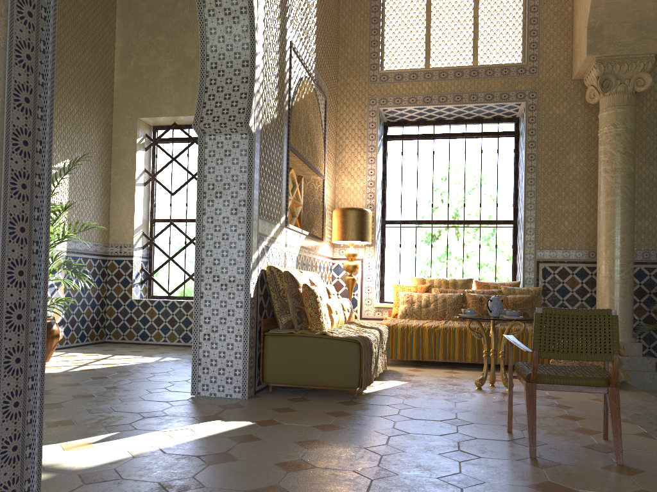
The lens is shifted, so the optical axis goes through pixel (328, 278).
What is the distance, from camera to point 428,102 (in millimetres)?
11199

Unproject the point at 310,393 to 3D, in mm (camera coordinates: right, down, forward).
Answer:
(-228, 1446, 7073)

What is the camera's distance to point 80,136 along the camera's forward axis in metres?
11.5

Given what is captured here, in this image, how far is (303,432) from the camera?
5174 millimetres

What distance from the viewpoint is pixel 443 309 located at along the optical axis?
1025 centimetres

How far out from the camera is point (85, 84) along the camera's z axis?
38.3 ft

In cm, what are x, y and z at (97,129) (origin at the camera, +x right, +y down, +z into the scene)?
(-491, -315, 1207)

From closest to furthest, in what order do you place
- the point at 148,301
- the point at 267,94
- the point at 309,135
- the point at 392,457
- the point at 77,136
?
1. the point at 392,457
2. the point at 267,94
3. the point at 309,135
4. the point at 77,136
5. the point at 148,301

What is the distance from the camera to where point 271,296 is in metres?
7.25

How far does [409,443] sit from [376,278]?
6.82m

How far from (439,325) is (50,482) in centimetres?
719

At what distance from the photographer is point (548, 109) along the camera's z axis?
35.2ft

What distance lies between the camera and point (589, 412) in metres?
6.32

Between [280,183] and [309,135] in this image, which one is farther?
[309,135]

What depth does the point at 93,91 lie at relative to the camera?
11.9 m

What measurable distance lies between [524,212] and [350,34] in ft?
16.4

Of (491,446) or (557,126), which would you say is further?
(557,126)

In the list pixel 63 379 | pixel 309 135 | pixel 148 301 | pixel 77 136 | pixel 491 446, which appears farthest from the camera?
pixel 148 301

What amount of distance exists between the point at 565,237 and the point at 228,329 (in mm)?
7013

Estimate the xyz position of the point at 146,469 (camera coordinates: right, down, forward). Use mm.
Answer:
(-1288, 1359, 4024)

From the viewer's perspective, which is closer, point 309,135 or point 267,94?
point 267,94

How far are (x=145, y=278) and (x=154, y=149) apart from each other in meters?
2.99

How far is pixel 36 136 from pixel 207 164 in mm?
3620
